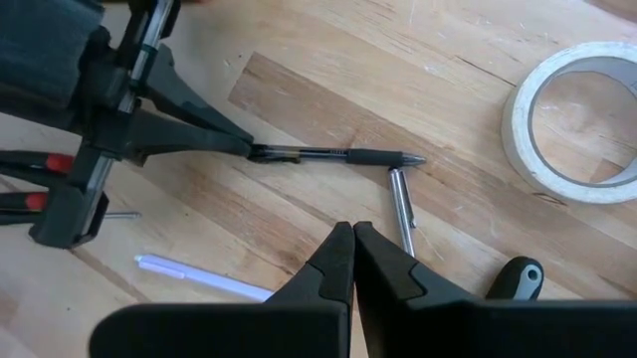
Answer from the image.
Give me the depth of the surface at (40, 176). 26.0 cm.
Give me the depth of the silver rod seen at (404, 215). 22.6 cm.
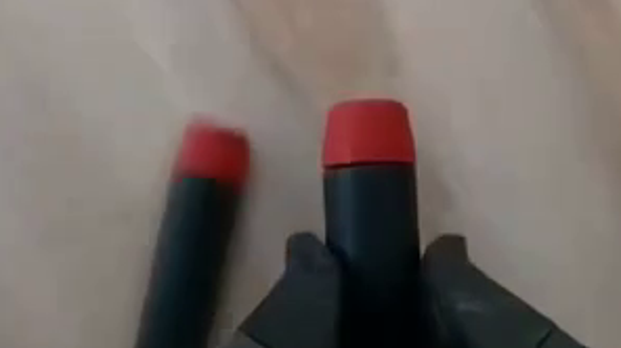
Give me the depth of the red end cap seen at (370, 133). 10.2 cm.
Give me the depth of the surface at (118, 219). 13.8 cm.
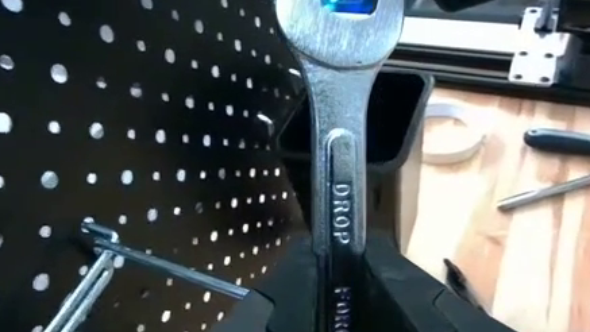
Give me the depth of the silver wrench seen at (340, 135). 9.2 cm.
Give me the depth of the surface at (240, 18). 25.3 cm.
